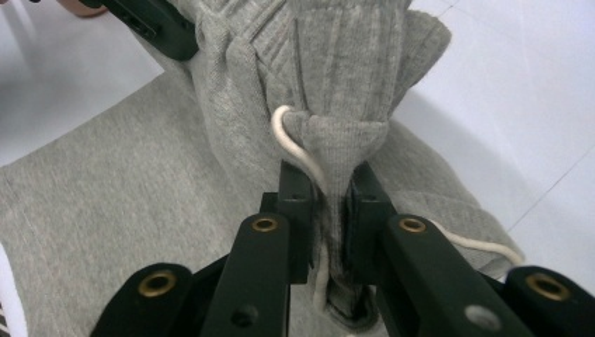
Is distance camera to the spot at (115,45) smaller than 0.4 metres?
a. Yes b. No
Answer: a
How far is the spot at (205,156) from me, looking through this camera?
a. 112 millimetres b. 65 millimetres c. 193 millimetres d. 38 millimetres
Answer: c
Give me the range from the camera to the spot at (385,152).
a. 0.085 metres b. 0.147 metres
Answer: b
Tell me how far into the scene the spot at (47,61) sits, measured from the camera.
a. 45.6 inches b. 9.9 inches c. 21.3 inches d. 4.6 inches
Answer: b
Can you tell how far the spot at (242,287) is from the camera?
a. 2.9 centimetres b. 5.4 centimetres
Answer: b
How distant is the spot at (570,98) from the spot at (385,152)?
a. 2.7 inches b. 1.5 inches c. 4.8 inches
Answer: c
